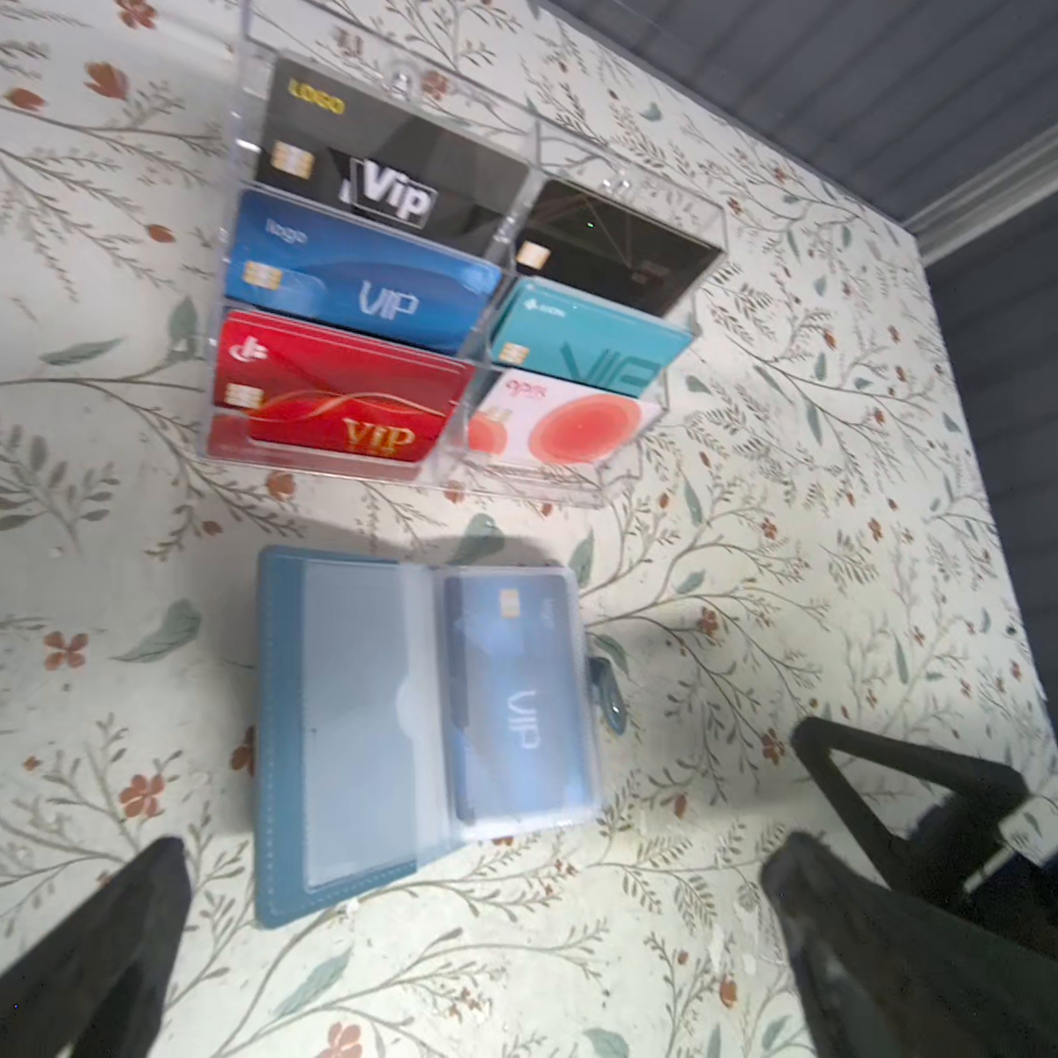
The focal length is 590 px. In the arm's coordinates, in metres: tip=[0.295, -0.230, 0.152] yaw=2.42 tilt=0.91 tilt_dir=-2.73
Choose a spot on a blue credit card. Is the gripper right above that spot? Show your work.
Blue credit card: at (516, 706)
Going straight down, the gripper lands at: (304, 814)
Error right in the picture ~ 0.082 m
Error up in the picture ~ 0.032 m
Picture right, in the arm's axes = (cos(yaw), sin(yaw)) = (cos(2.42), sin(2.42)) = (-0.751, 0.661)
Picture up, in the arm's axes = (-sin(yaw), cos(yaw)) = (-0.661, -0.751)
Move = error right * picture right + error up * picture up = 0.082 * (-0.751, 0.661) + 0.032 * (-0.661, -0.751) = (-0.083, 0.030) m
Target = tip + move = (0.295, -0.230) + (-0.083, 0.030) = (0.212, -0.200) m
Distance to move = sqrt((-0.083)**2 + 0.030**2) = 0.088 m
Lined up (within 0.02 m)? 0.088 >= 0.02, so no
